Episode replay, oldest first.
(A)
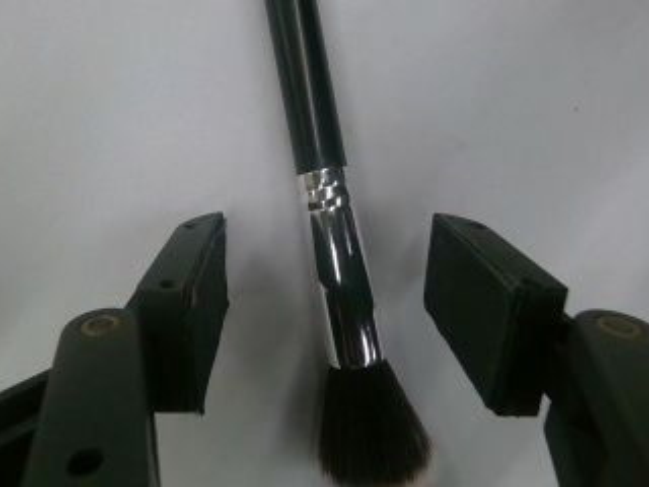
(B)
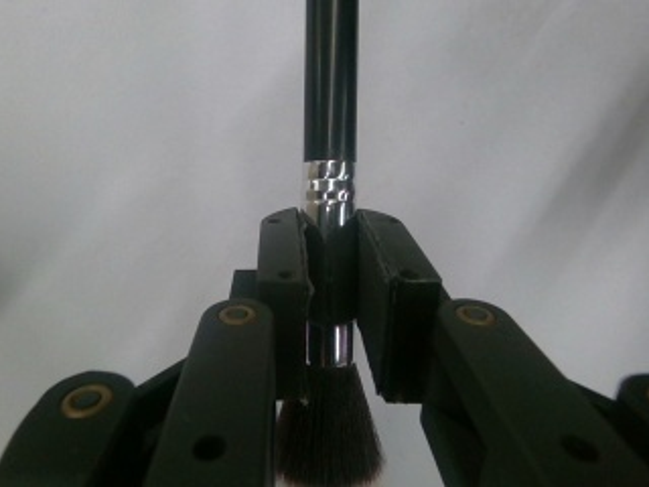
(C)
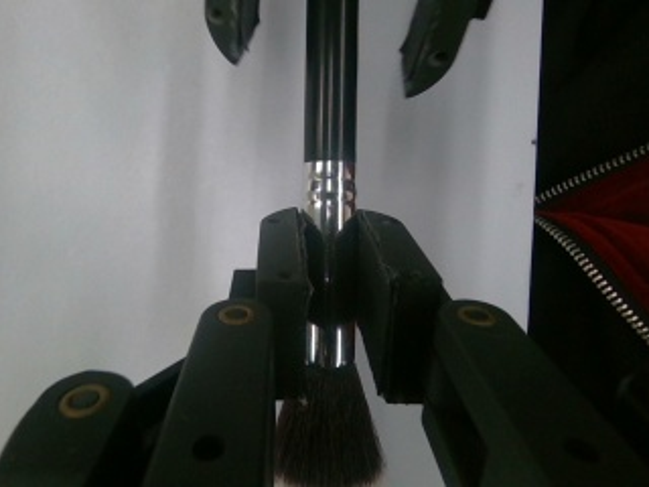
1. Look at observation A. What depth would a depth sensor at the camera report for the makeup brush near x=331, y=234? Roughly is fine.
The depth is 102 mm.
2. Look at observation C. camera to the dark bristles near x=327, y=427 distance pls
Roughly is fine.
About 84 mm.
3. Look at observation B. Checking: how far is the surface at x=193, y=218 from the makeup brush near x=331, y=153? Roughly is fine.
About 78 mm.
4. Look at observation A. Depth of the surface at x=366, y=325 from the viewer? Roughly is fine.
Around 103 mm.
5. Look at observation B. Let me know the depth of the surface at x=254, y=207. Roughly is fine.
154 mm.
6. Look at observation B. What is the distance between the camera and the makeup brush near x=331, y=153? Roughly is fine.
Roughly 86 mm.
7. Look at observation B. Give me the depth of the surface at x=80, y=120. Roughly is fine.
I'd estimate 140 mm.
